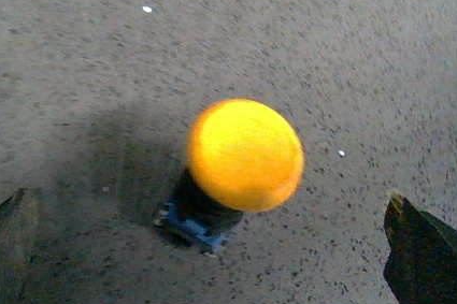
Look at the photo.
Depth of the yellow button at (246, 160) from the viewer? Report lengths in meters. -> 0.13 m
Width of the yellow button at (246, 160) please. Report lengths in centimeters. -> 4 cm
